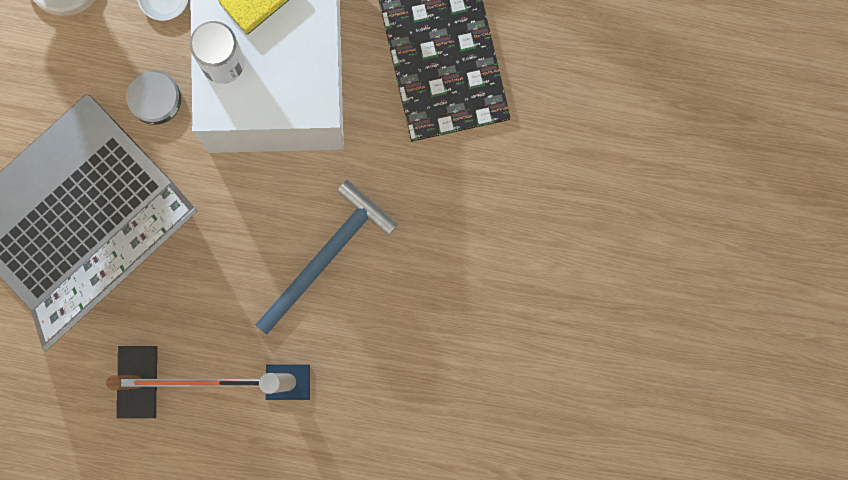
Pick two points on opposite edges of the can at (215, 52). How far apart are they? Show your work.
Real size ≈ 6.3 cm
Endpoints: (197, 62), (237, 42)
Size in pixels = √((237 - 197)² + (62 - 42)²) = 45 px
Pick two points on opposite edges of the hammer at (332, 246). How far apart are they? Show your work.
Real size ≈ 27.2 cm
Endpoints: (261, 330), (372, 201)
Size in pixels = √((372 - 261)² + (330 - 201)²) = 170 px
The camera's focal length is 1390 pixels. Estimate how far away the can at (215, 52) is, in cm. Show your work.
Distance from the camera = focal length · real size / size in pixels = 1390 · 6.3 / 45 = 194.6 cm
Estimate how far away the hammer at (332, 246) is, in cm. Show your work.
Distance from the camera = focal length · real size / size in pixels = 1390 · 27.2 / 170 = 222.4 cm
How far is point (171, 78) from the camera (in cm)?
224.7
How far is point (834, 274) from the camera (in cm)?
227.9
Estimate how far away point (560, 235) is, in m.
2.272
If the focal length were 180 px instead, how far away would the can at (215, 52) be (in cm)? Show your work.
Distance from the camera = focal length · real size / size in pixels = 180 · 6.3 / 45 = 25.2 cm
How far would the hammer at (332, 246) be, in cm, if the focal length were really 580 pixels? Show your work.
Distance from the camera = focal length · real size / size in pixels = 580 · 27.2 / 170 = 92.8 cm
